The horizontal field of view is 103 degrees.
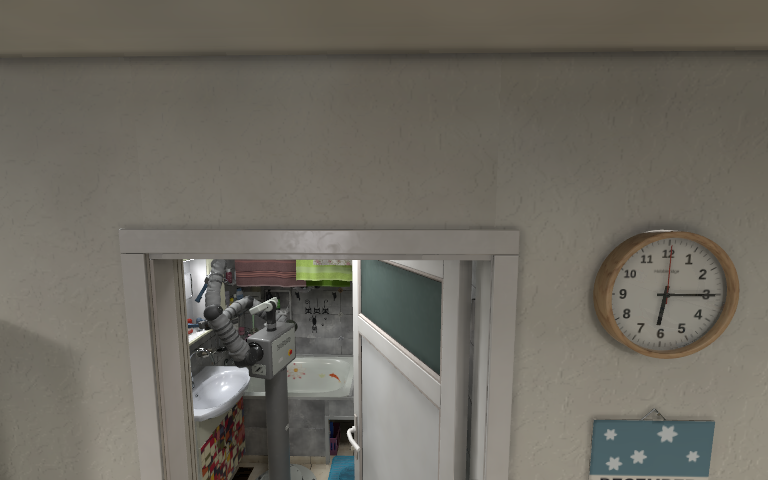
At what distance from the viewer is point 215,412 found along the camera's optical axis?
1965mm

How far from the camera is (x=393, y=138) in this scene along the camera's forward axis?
719 millimetres

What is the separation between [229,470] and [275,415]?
66.9cm

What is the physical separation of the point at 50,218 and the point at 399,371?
113.4 cm

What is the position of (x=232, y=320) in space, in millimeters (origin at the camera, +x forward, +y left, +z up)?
(2840, 1401, -745)

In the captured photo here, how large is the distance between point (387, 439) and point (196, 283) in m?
1.799

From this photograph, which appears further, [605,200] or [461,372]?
[461,372]

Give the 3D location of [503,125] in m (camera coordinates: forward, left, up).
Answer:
(0.711, -0.277, 0.265)

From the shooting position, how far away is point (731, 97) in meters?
0.694

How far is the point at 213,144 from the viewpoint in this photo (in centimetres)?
72.9

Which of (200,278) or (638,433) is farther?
(200,278)

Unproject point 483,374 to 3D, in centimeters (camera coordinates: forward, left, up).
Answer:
(79.8, -25.9, -34.9)

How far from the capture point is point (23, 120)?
2.403ft

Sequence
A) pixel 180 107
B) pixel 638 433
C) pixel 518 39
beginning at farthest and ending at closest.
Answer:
pixel 638 433, pixel 180 107, pixel 518 39

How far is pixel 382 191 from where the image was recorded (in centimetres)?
73.2

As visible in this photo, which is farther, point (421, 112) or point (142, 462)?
point (142, 462)

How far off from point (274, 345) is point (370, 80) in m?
1.820

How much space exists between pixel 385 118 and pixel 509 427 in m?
0.821

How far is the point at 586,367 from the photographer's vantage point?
0.768m

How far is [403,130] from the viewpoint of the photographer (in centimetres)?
71.6

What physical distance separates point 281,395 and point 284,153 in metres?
1.959

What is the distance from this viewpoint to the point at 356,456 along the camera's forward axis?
165.1 cm

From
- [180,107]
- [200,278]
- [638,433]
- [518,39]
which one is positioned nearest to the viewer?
[518,39]
